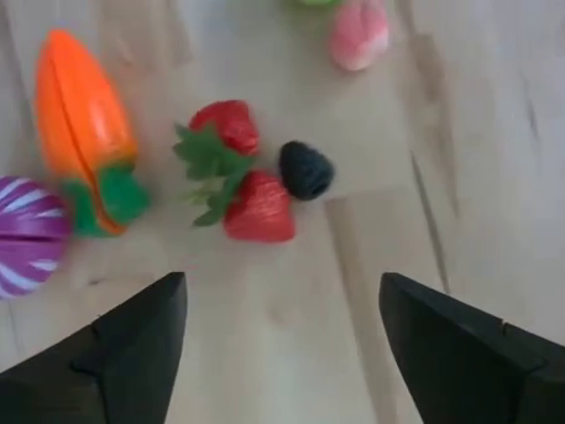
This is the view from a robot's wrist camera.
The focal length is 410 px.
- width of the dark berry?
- 2.6 cm.
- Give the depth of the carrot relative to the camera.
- 16.9 cm.
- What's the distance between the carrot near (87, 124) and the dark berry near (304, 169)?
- 9.4 cm.
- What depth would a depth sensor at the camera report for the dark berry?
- 17.8 cm.
